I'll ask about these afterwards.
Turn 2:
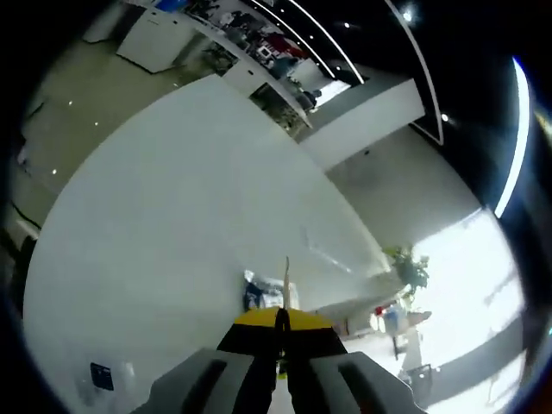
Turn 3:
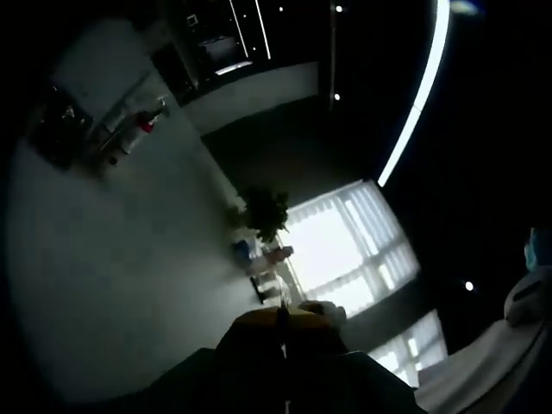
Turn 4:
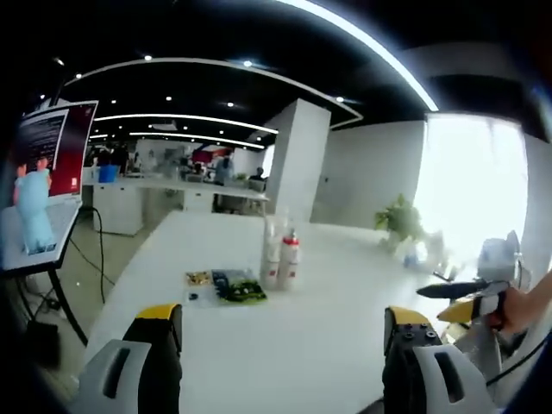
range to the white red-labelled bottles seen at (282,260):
44.3 cm.
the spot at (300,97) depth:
276.1 cm.
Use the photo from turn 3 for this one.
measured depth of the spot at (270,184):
269.3 cm.
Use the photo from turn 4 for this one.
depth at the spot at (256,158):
526.1 cm.
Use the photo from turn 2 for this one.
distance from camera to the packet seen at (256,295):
23.3 cm.
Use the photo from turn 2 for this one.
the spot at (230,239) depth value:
24.5 cm.
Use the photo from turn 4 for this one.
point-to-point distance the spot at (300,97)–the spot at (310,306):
347.4 cm.
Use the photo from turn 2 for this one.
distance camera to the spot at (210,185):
25.8 cm.
